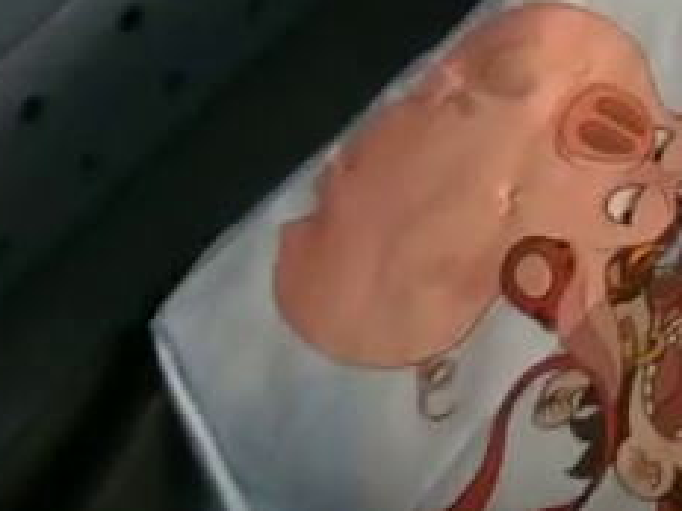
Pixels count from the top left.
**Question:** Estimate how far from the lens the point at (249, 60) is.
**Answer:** 24.5 cm

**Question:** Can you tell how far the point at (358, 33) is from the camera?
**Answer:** 24.6 cm

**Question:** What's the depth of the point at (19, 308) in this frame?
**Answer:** 23.6 cm

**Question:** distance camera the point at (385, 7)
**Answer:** 24.7 cm

